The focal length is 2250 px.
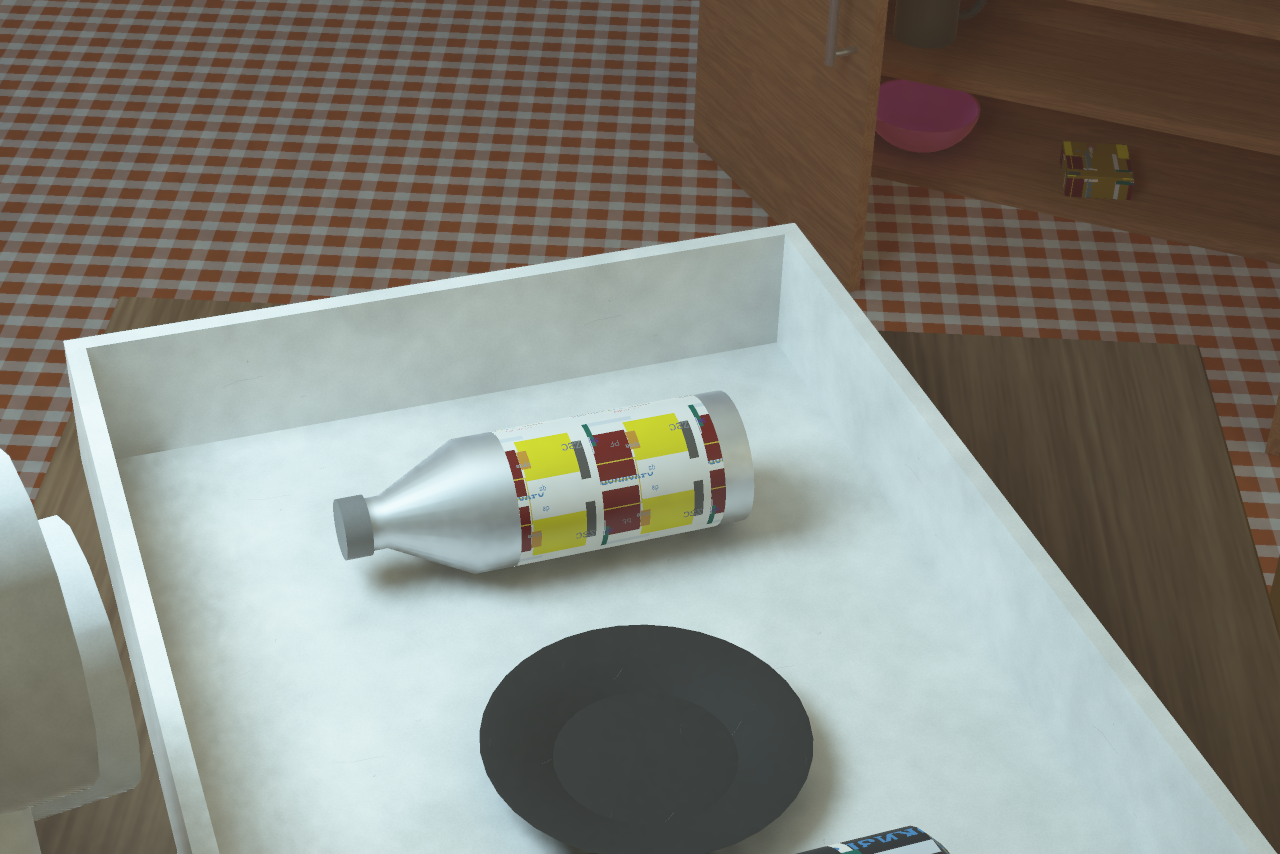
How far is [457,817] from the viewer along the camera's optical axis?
3.213 feet

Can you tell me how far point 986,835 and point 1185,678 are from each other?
5.98 inches

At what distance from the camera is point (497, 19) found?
2.967 m

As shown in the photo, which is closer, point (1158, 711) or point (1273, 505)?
point (1158, 711)

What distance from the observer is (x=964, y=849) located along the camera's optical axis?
0.972m

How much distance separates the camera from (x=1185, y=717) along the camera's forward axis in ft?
3.434

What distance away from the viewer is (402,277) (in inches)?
96.67

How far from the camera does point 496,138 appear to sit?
106.69 inches

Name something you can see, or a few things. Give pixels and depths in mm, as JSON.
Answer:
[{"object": "bottle", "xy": [562, 487], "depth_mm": 1080}]

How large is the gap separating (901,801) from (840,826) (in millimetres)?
32

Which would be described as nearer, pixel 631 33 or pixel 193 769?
pixel 193 769

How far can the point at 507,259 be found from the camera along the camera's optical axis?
2.491 m

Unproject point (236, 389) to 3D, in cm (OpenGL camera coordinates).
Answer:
(-21.1, 2.0, -117.9)

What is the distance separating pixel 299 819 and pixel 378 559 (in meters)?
0.178

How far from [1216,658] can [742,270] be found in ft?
1.110

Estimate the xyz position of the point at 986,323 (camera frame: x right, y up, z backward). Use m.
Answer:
(0.371, 0.111, -2.413)

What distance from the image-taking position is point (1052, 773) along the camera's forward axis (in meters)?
1.011

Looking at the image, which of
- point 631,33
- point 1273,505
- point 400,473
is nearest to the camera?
point 400,473
